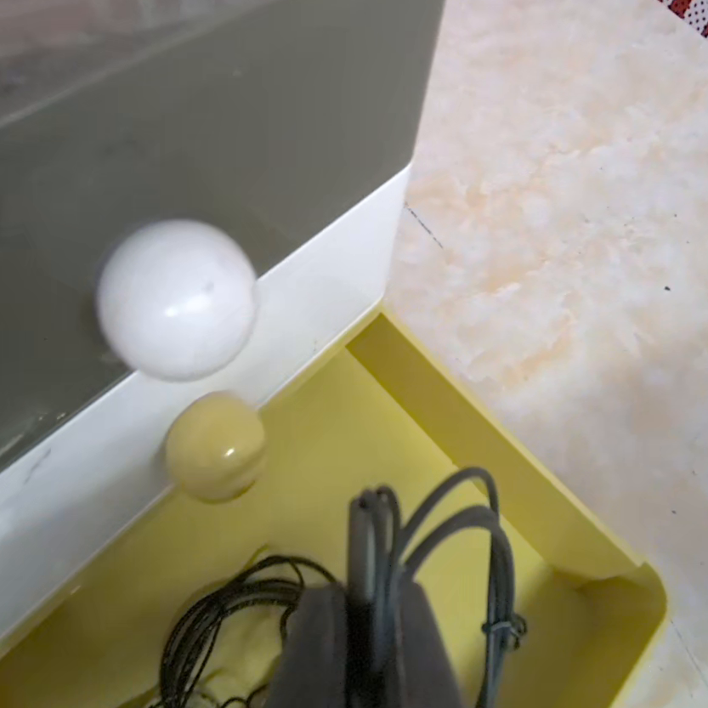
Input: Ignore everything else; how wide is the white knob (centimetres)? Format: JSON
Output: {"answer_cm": 2.7}
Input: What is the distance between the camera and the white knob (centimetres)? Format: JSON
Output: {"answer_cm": 9.7}
